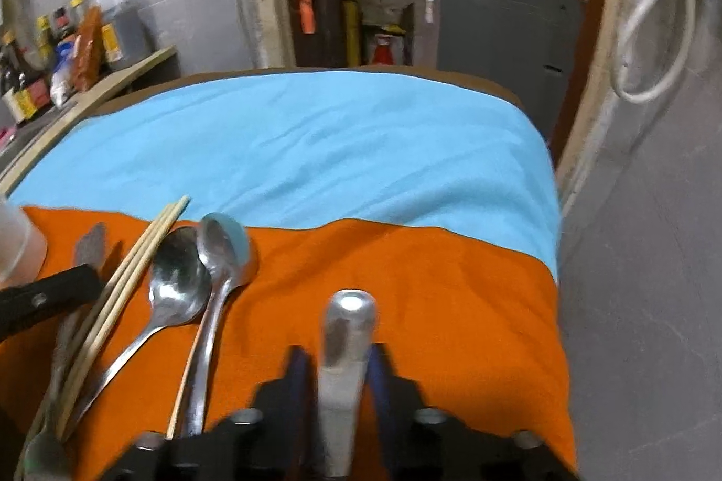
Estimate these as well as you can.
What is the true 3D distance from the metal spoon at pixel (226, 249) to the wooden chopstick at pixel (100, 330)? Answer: 7.9 centimetres
